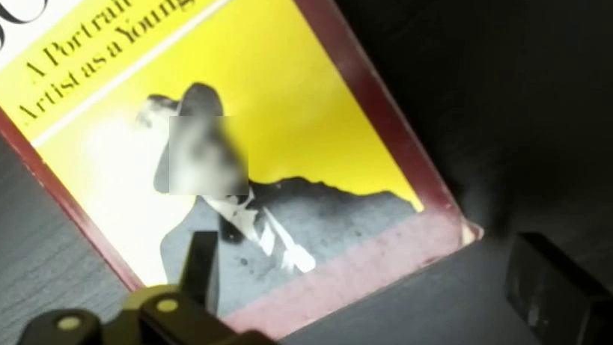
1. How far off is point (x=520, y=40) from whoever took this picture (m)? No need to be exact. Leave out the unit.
0.16
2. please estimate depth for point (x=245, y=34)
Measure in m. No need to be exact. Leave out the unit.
0.16
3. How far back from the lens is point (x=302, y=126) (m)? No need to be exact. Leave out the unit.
0.17
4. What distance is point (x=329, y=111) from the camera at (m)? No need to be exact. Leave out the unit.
0.17
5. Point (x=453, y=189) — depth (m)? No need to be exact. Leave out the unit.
0.18
